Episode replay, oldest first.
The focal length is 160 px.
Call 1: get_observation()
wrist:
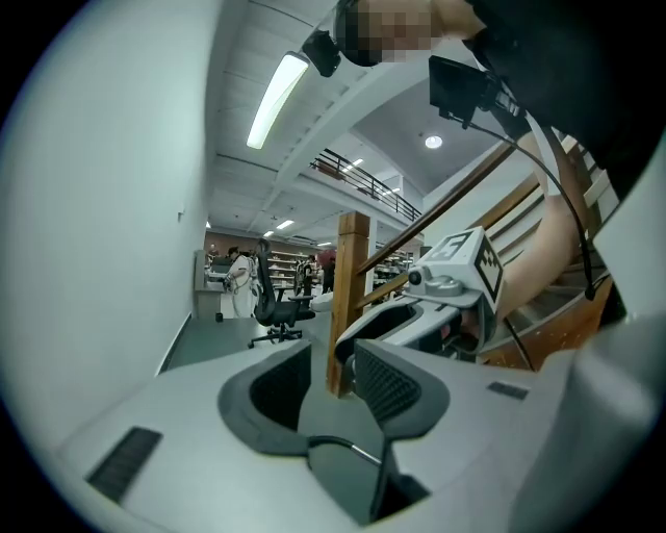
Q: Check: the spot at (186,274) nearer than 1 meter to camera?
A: No.
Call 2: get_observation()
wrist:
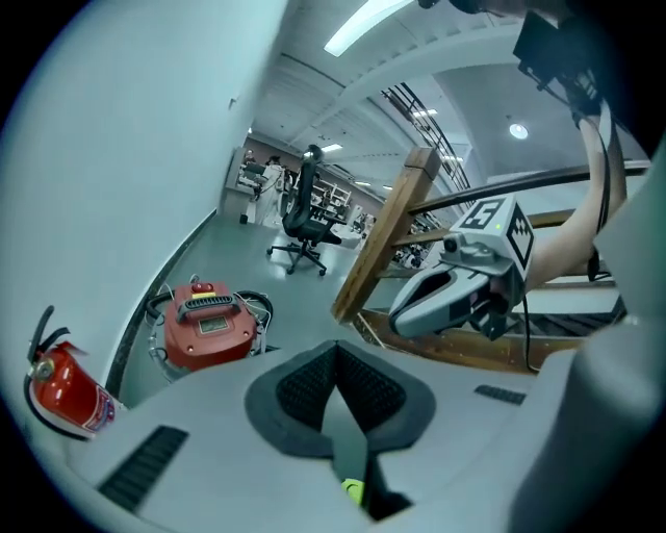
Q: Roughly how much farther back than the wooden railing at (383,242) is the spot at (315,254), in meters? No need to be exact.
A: 1.0
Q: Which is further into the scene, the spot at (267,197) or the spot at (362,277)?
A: spot at (267,197)
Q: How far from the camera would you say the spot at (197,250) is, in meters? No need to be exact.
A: 1.1
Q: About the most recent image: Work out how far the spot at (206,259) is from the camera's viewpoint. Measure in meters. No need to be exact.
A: 1.1
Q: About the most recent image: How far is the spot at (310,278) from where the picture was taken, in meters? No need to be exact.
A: 1.6
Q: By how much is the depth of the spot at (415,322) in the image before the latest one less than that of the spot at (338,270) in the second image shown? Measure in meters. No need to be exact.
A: 1.9
